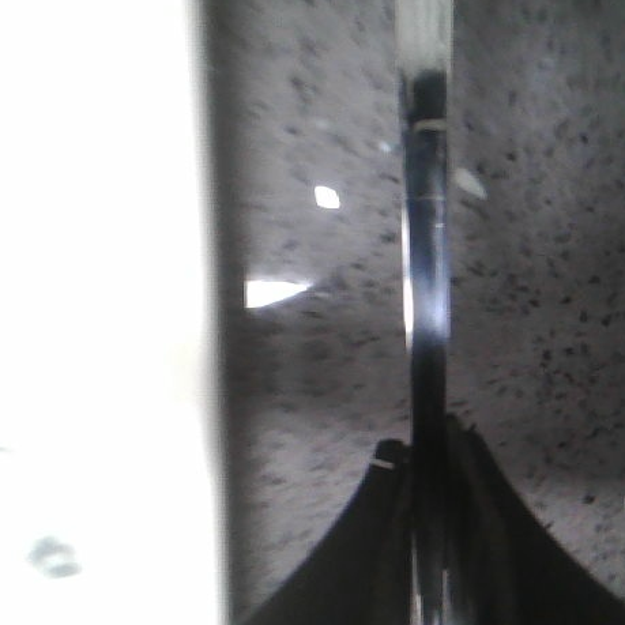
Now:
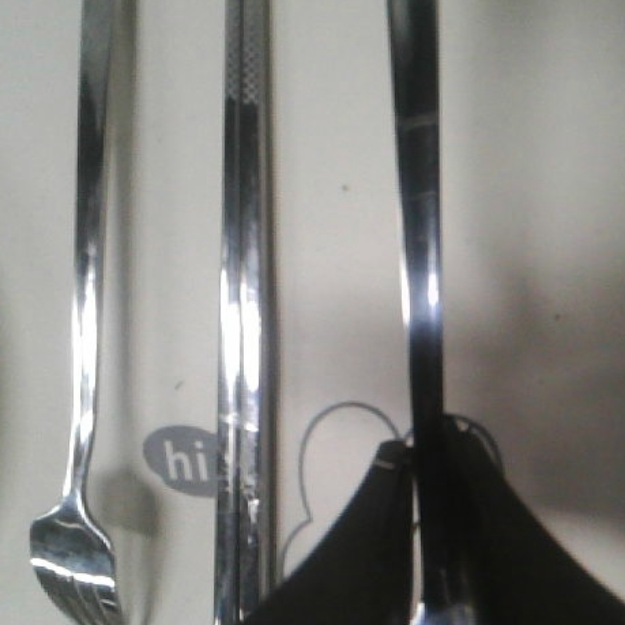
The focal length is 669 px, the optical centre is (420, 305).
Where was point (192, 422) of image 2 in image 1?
out of view
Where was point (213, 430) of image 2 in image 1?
out of view
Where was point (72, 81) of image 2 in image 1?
out of view
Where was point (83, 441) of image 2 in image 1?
out of view
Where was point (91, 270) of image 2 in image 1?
out of view
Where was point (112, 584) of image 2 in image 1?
out of view
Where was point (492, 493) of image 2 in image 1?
on the gripper
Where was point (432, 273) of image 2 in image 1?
moved
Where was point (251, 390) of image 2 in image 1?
out of view
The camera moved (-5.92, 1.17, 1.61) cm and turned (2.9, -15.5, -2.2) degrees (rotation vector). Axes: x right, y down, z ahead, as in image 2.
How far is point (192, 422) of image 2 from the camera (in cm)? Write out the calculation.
Same point in image 1: out of view, so can't triangulate
Estimated depth ≈ 16.3 cm
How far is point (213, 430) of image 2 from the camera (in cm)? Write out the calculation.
Same point in image 1: out of view, so can't triangulate
Estimated depth ≈ 16.2 cm
